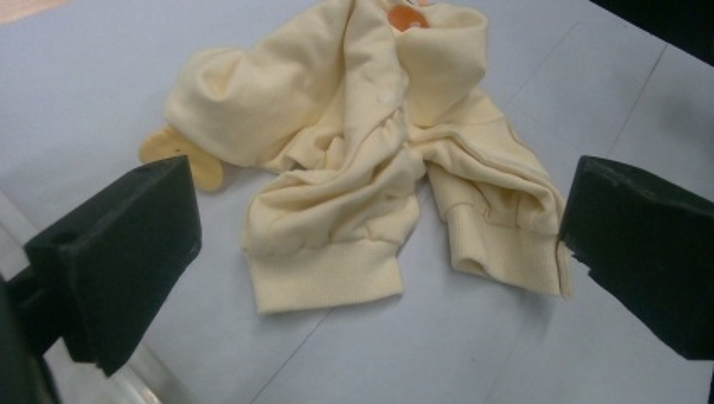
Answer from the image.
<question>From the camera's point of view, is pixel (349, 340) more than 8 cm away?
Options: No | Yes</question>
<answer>Yes</answer>
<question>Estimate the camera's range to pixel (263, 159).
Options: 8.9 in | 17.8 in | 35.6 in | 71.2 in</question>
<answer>8.9 in</answer>
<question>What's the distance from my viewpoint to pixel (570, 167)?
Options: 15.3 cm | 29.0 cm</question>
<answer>29.0 cm</answer>
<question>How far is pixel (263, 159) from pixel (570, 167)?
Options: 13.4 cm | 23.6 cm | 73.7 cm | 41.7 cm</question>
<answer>23.6 cm</answer>
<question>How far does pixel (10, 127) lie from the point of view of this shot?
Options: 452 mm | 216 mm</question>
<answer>216 mm</answer>
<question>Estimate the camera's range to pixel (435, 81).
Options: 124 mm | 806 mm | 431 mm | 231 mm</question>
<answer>231 mm</answer>
